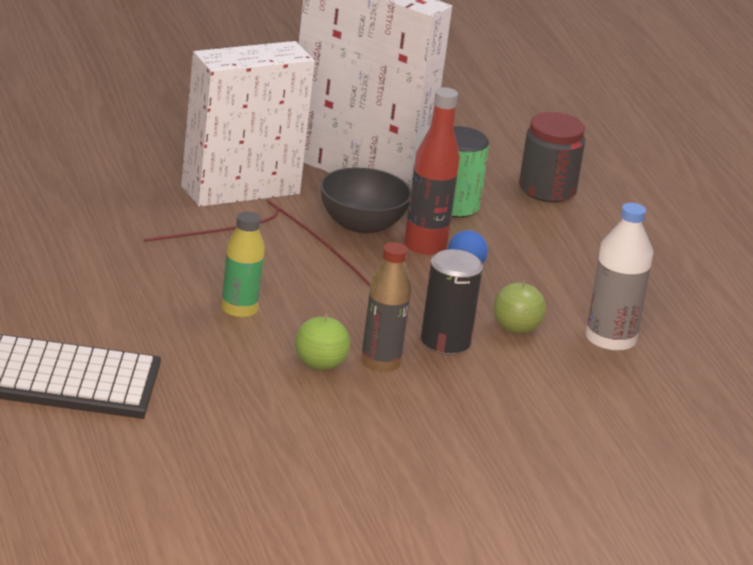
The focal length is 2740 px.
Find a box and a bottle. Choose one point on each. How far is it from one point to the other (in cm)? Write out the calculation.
Box: at (372, 80), depth ≈ 381.1 cm
Bottle: at (243, 266), depth ≈ 349.7 cm
Gap in the image plane ≈ 30.8 cm
Depth gap = 381.1 - 349.7 = 31.4 cm
Total distance = √(gap in the image plane² + depth gap²) = √(30.8² + 31.4²) = 44.0 cm
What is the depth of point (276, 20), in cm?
435.3
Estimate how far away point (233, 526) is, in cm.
312.1
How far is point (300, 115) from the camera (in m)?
3.781
